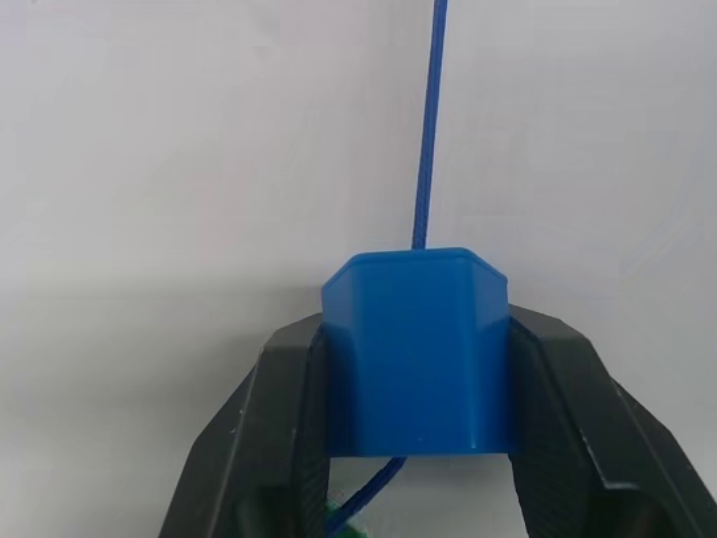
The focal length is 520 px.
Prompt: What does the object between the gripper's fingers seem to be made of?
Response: Smooth plastic

Prompt: From where this photo was taken, how far away is the blue block at 418,353, in mm? No need to be exact. Number only.
Response: 77

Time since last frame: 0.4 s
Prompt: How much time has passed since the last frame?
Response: 0.4 s

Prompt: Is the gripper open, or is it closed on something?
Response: Closed on something

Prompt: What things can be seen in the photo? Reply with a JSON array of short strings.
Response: ["blue block", "blue cord", "black gripper fingers", "white surface", "small green object"]

